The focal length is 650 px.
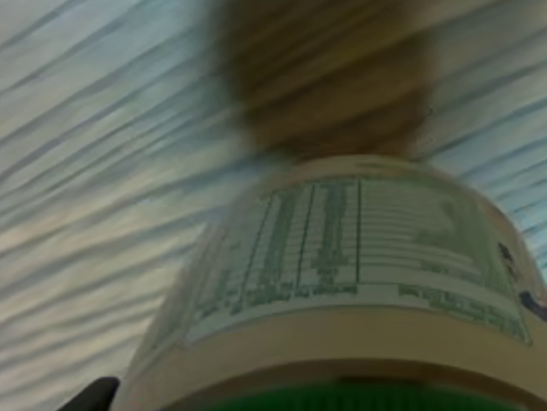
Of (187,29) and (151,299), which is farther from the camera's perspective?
(151,299)

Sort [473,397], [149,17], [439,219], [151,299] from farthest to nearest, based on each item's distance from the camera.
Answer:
[151,299]
[149,17]
[439,219]
[473,397]

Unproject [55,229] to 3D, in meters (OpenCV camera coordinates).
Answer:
(-0.053, 0.006, 0.173)

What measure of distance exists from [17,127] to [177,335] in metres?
0.10

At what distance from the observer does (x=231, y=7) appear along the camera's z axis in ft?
0.46

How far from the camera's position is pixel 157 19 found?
0.466 feet

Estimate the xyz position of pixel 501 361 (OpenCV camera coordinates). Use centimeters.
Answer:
(2.4, 1.7, 6.7)

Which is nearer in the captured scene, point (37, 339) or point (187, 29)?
point (187, 29)

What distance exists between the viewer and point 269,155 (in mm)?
156

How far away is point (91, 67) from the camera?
0.491 feet

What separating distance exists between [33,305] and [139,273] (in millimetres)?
32

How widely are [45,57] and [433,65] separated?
85mm

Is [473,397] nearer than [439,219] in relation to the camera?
Yes

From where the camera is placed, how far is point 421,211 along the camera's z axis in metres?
0.09

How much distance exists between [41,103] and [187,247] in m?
0.05

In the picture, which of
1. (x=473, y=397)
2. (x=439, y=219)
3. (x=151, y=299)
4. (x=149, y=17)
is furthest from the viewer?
(x=151, y=299)

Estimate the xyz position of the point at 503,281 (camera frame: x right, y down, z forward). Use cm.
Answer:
(3.0, 1.0, 8.1)

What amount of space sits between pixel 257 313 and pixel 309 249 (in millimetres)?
13

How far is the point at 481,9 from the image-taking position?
13.2 cm

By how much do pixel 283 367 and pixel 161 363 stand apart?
0.02 meters

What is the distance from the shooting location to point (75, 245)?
175 millimetres

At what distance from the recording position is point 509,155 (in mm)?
149

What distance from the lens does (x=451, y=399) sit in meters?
0.06
